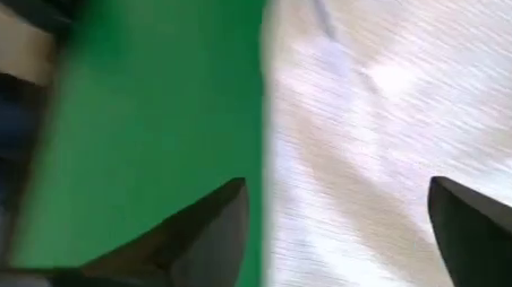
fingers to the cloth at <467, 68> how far 16.3 centimeters
